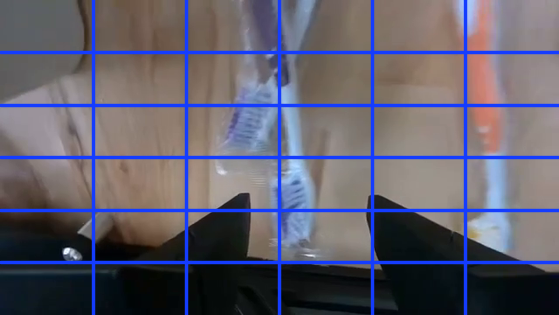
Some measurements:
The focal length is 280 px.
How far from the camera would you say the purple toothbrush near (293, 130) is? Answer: 0.129 m
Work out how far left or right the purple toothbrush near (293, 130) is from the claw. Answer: left: 0.005 m
